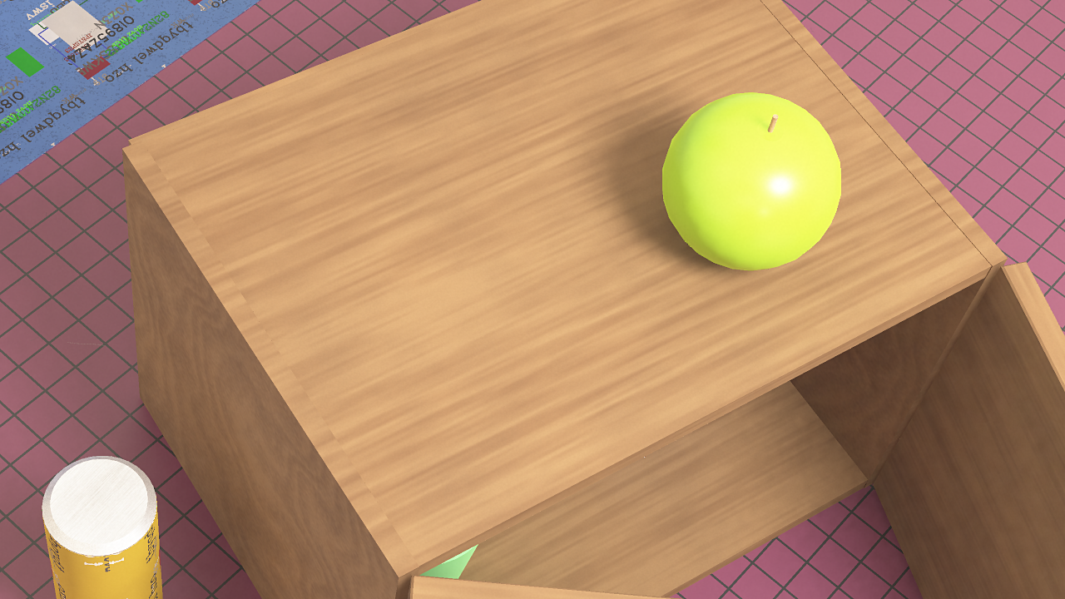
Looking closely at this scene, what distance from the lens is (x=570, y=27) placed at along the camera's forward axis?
3.250 ft

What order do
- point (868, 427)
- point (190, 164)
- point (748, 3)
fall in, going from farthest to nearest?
point (868, 427)
point (748, 3)
point (190, 164)

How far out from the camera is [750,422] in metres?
1.134

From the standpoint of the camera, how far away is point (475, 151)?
939 millimetres

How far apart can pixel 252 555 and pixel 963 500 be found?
0.376 m

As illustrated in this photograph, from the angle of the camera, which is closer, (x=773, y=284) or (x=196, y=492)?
(x=773, y=284)

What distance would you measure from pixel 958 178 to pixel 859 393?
0.790 feet

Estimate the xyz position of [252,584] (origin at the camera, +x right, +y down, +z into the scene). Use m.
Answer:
(-0.151, 0.154, 1.047)

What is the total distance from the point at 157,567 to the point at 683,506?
30.3 cm

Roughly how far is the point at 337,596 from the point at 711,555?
0.259 meters

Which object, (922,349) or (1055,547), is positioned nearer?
(1055,547)

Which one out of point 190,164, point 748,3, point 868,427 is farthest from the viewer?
point 868,427

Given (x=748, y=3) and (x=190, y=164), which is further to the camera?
(x=748, y=3)

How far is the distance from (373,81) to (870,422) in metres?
0.351

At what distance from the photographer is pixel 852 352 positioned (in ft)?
3.547

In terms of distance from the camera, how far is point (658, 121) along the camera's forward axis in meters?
0.964

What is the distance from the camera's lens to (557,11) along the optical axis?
39.20 inches

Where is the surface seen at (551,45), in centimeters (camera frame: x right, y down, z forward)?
(0.9, -12.9, 98.2)

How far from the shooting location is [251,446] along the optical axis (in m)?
0.930

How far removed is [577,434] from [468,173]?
5.86 inches

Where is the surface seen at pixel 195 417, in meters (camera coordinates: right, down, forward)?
(-0.174, 0.061, 1.004)

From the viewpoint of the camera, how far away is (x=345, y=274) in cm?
89.0

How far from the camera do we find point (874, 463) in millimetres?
1109
